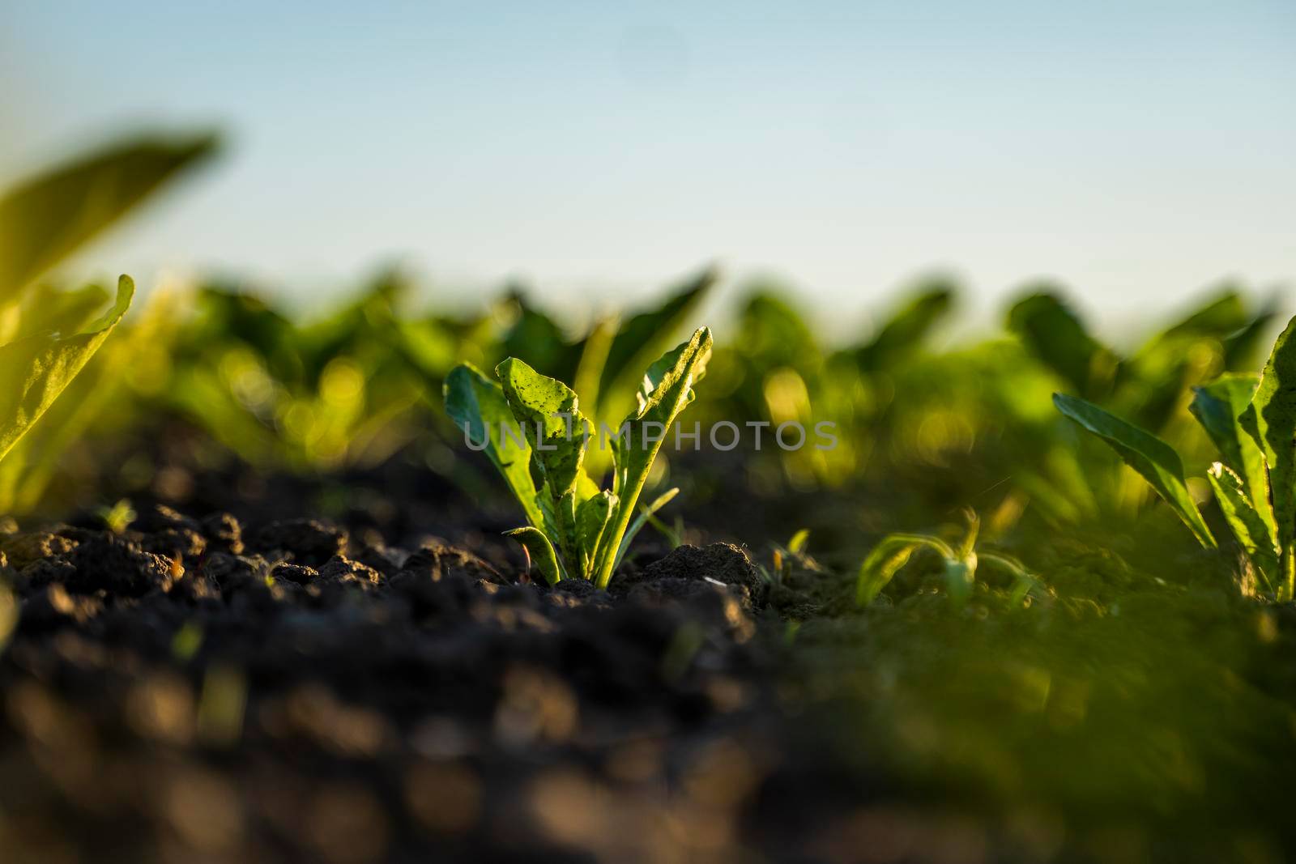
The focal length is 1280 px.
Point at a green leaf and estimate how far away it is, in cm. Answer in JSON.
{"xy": [645, 446], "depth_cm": 43.5}
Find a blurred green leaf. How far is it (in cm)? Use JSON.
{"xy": [494, 433], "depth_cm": 44.8}
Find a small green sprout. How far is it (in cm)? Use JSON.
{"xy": [559, 453], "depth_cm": 43.1}
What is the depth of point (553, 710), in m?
0.305
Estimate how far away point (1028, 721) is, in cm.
31.7
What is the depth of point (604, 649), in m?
0.333
